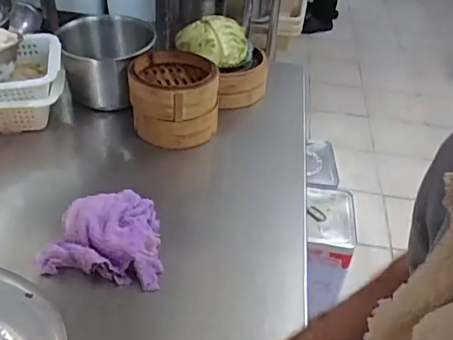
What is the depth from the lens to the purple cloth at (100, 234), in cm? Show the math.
Edge pixels: (37, 260), (161, 261)
True size parallel to the image plane ≈ 16.4 cm
Size in the image = √((161 − 37)² + (261 − 260)²) = 124 px
Focal length ≈ 490 px
Depth = focal length × true size ÷ size in the image = 490 × 16.4 ÷ 124 = 64.8 cm
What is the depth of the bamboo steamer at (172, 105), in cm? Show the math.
Edge pixels: (172, 50), (172, 149)
True size parallel to the image plane ≈ 17.0 cm
Size in the image = 149 − 50 = 99 px
Depth = focal length × true size ÷ size in the image = 490 × 17.0 ÷ 99 = 84.1 cm
